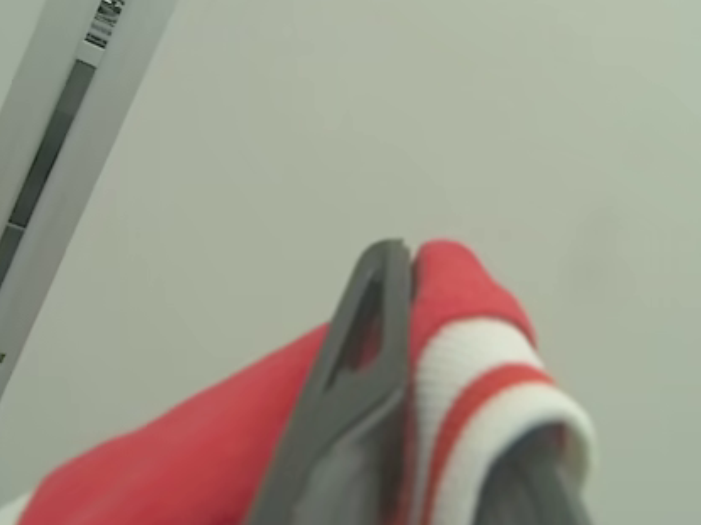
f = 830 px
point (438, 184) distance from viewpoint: 0.752 meters
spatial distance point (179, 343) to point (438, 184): 0.267 meters
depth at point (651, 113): 0.798 meters
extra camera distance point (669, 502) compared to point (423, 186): 0.163 meters
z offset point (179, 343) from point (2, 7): 0.094 meters
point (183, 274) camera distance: 0.707 meters
